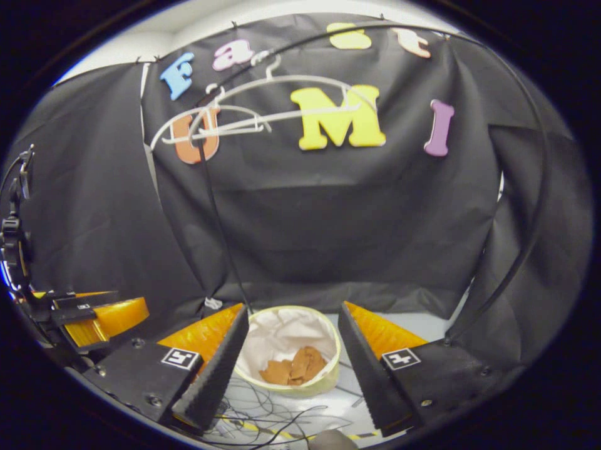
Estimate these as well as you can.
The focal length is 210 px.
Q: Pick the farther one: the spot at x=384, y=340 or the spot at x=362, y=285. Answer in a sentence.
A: Between the spot at x=384, y=340 and the spot at x=362, y=285, the object deeper in the scene is the spot at x=362, y=285.
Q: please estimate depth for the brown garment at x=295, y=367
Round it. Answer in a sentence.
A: The estimated depth of the brown garment at x=295, y=367 from the camera is 0.57 m.
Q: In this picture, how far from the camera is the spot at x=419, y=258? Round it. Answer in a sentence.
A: The range from the camera to the spot at x=419, y=258 is 0.88 m.
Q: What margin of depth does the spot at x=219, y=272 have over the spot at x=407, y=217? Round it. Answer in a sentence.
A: Seen from the camera, the spot at x=219, y=272 lies further off than the spot at x=407, y=217 by about 0.19 m.
